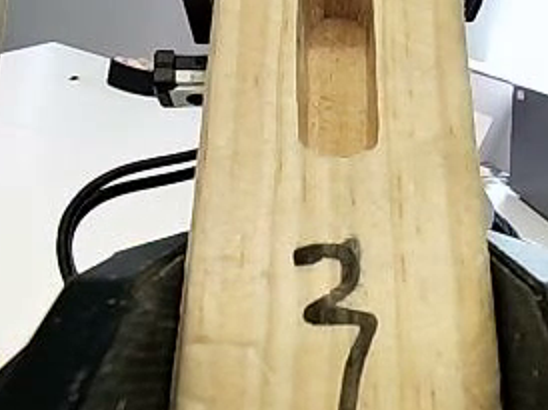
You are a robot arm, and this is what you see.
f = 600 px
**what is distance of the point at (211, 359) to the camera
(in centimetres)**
7.3

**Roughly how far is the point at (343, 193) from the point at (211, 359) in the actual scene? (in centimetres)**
2.7

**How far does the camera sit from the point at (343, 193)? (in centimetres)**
8.0

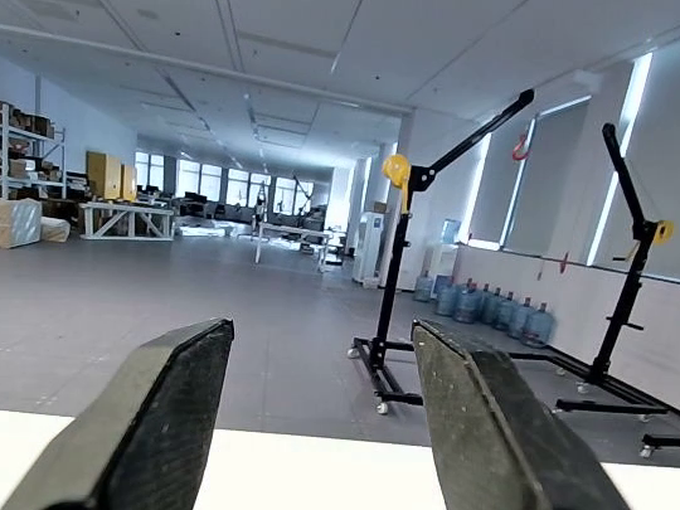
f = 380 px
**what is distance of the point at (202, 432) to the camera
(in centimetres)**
7.6

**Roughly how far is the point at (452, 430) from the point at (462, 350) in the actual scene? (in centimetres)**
1.6

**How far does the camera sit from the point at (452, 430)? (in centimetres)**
7.3

